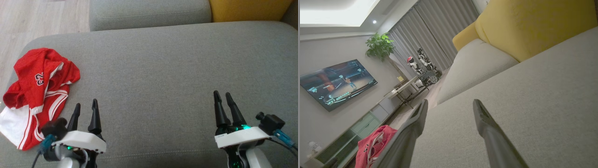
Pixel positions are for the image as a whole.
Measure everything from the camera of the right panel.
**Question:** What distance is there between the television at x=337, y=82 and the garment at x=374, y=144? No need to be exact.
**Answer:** 252 centimeters

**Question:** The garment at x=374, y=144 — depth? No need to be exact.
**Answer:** 44 centimeters

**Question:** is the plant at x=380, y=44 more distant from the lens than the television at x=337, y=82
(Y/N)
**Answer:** Y

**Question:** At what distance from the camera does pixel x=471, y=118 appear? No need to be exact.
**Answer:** 32 centimeters

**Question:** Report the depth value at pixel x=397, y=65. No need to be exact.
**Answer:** 382 centimeters

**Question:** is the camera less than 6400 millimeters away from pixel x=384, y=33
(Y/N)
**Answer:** Y

